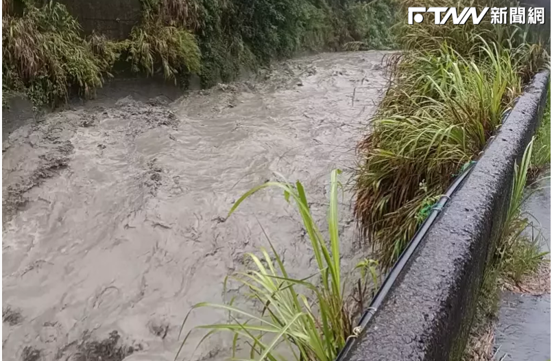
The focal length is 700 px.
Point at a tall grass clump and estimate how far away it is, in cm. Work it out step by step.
Pixel: (516, 228)
Edge pixels: (516, 283), (533, 137)
Span in the image = √((533 - 516)² + (283 - 137)²) = 147 px
Physical span ≈ 80.0 cm
Depth = focal length × physical span / span in the image = 700 × 80.0 / 147 = 381.0 cm
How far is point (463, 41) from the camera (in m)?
4.910
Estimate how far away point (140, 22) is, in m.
5.316
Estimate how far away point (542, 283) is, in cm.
367.3
